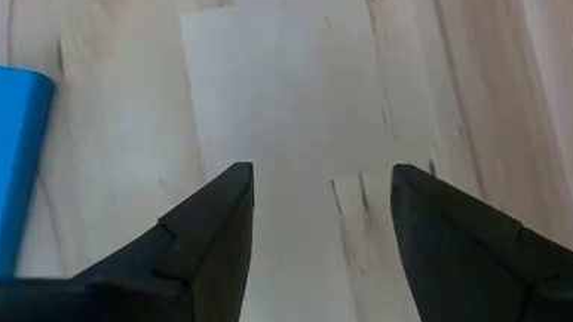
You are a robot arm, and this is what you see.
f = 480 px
Input: How far left/right must the TCP travel to sit in line with the blue block located at column 5, row 94?
Output: Best guess: 10.0 cm to the left.
Input: how far do I still have to push forward to be even with the blue block located at column 5, row 94
Output: Looks like 5.0 cm.
Input: How far vertically does the blue block located at column 5, row 94 sit from the gripper's forward line, in the gripper's own frame?
Output: I'd say 0.3 cm up.
